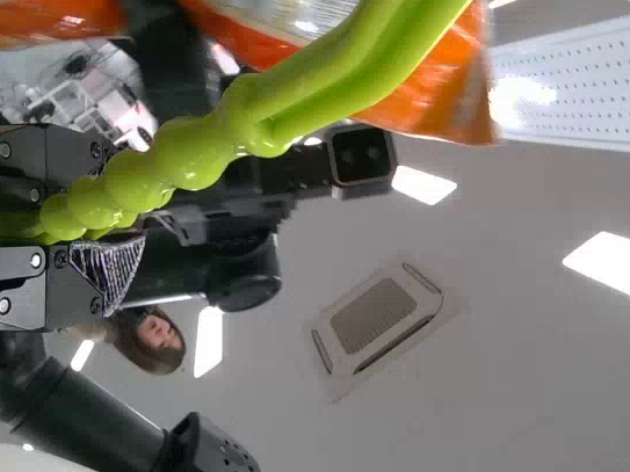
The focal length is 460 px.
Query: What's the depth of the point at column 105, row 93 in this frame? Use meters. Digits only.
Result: 4.686
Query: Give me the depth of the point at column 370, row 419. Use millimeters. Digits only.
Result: 2481
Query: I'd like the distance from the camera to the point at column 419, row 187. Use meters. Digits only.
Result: 4.008
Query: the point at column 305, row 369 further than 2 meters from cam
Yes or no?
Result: Yes.
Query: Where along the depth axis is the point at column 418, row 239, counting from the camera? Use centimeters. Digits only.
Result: 345.2
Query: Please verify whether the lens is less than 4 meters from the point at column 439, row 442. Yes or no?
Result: Yes.
